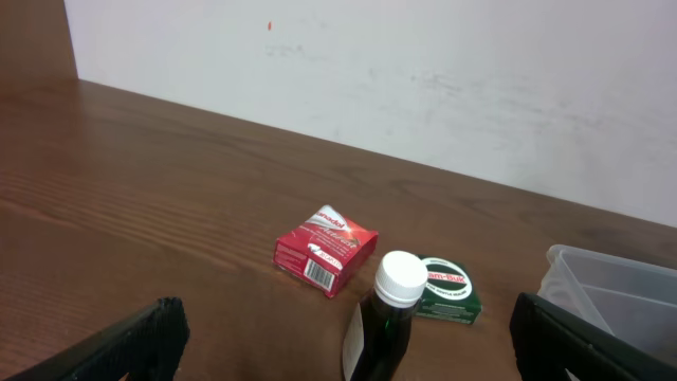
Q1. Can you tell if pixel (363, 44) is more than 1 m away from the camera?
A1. No.

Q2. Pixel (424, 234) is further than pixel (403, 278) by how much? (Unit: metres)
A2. 0.239 m.

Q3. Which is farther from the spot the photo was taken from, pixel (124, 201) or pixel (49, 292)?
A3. Pixel (124, 201).

